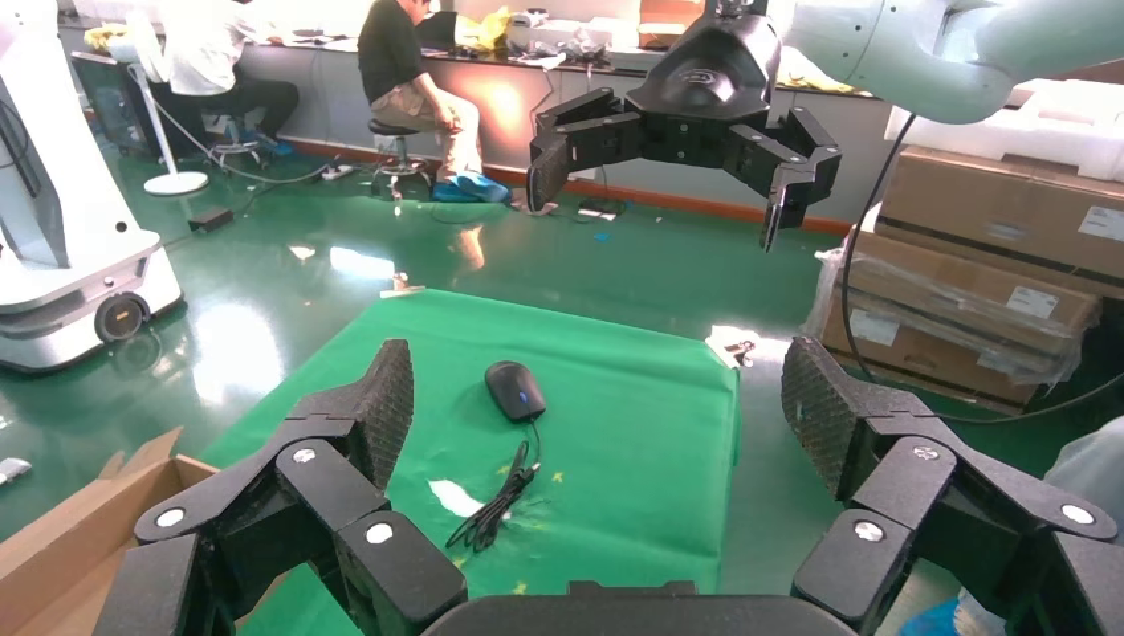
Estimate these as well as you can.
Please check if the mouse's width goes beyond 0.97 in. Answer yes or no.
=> yes
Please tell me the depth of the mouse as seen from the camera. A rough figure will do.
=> About 30 in from the camera.
